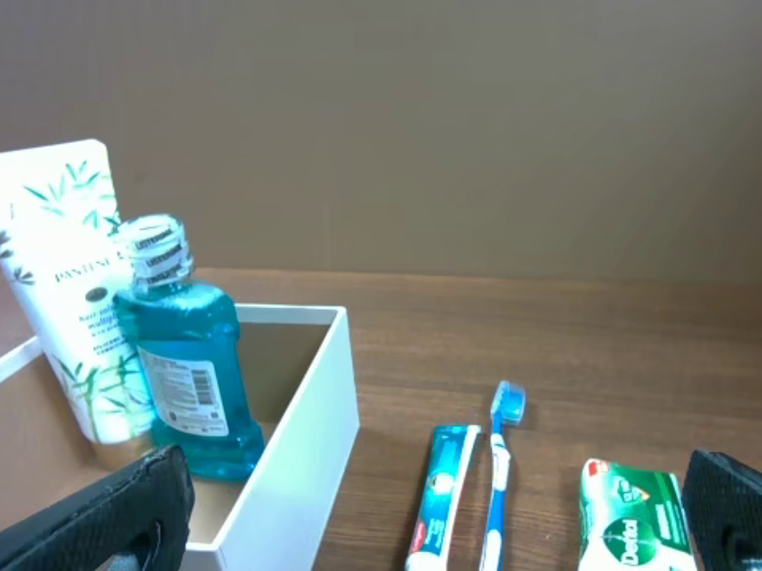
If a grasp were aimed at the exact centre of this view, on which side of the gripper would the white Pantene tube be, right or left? left
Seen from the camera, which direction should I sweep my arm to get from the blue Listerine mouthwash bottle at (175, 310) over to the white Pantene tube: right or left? left
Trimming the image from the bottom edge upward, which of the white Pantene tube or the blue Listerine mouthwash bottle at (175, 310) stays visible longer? the white Pantene tube
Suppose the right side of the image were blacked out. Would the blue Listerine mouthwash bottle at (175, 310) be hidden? no
